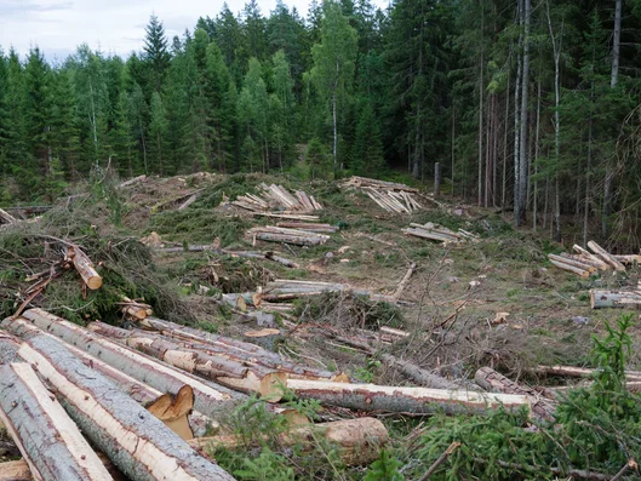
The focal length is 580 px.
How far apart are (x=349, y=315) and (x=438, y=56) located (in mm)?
31714

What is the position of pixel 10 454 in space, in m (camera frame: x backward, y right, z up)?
(-4.05, -2.17, -1.50)

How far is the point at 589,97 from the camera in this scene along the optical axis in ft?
60.5

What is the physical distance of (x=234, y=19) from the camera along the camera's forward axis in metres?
63.9

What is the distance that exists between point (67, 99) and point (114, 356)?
3431 centimetres

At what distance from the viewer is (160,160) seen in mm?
40499

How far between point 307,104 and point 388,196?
25777mm

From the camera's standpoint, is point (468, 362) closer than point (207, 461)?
No

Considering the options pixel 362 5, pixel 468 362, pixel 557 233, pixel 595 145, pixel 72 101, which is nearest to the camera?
pixel 468 362

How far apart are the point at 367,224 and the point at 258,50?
47282 millimetres

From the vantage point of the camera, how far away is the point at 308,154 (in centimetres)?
3977

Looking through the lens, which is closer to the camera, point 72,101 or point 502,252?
point 502,252

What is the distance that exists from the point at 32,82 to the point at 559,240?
3240cm

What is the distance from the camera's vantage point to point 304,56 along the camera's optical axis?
59079 millimetres

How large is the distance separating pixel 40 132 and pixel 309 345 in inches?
1315

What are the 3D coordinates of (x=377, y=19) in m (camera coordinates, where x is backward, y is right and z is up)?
(-59.63, 5.84, 22.62)

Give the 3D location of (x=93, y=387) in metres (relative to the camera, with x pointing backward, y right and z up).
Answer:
(-4.09, -1.60, -1.04)

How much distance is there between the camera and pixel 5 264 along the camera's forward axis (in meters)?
8.13

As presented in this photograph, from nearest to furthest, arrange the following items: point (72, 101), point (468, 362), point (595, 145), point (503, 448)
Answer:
point (503, 448), point (468, 362), point (595, 145), point (72, 101)

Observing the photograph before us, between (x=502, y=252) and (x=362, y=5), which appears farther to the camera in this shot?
(x=362, y=5)

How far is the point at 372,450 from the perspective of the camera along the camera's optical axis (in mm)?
3819

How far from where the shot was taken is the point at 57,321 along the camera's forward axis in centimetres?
693

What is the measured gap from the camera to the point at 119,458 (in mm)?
3385
